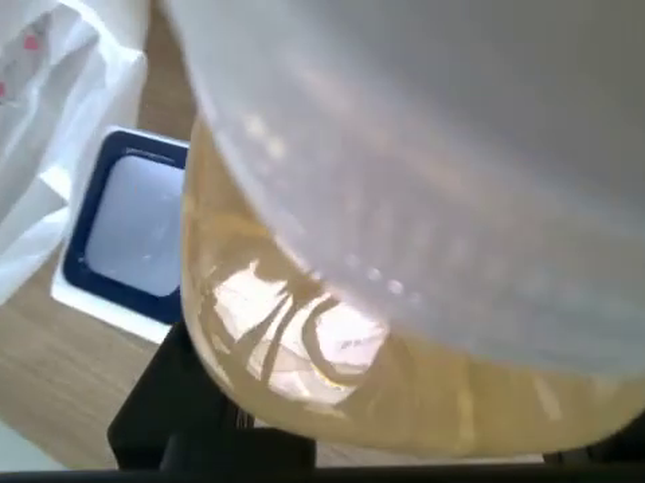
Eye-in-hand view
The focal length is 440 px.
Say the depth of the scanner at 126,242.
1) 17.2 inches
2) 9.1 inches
2
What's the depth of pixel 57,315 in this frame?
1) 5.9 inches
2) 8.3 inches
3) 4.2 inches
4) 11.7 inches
4
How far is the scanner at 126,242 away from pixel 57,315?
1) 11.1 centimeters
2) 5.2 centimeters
1
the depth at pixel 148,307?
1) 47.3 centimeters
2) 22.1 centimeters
2
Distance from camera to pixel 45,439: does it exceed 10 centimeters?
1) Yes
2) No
1
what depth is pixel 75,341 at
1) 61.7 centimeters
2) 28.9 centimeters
2
